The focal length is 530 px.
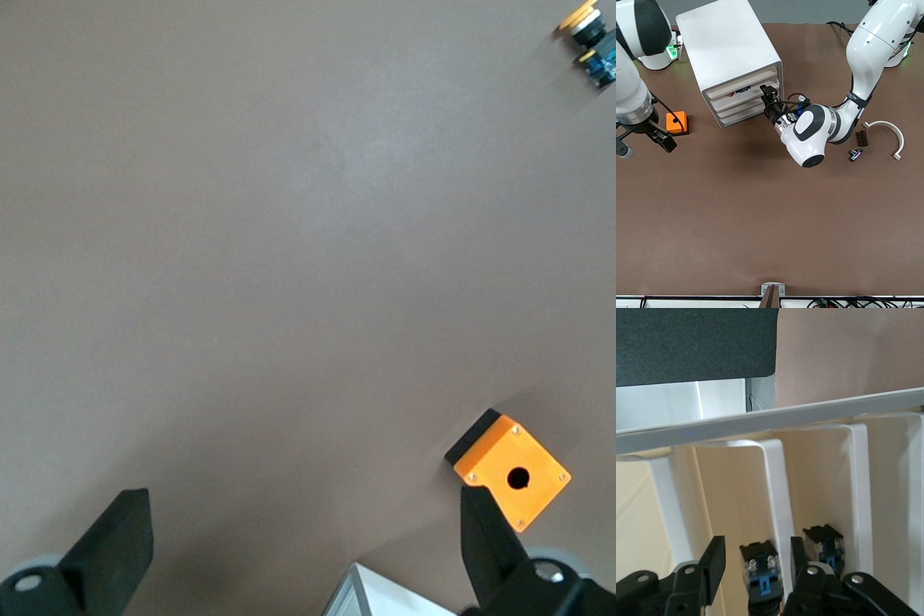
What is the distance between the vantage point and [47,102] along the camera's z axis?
0.496 meters

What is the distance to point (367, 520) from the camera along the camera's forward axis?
528mm

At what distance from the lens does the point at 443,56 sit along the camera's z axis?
1.661 ft

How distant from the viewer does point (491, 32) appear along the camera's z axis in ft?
1.662

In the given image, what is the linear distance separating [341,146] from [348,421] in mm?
270

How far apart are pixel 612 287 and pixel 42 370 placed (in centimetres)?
57.0

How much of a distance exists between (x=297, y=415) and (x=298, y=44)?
358 millimetres

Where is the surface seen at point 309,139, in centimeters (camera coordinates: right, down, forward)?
(0.2, -16.2, 50.6)

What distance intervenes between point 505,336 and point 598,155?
0.209 m

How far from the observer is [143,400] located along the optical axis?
20.26 inches

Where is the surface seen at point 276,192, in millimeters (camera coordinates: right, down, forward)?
(-29, -111, 508)

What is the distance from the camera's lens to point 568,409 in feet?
1.736

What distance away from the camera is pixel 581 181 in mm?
517

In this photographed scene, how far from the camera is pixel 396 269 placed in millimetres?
516

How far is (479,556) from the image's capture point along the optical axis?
0.127 metres

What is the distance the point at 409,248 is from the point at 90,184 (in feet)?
1.014

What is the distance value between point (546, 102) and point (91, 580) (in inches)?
21.88

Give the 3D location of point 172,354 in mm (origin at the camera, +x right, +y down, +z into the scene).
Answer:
(-130, 44, 513)
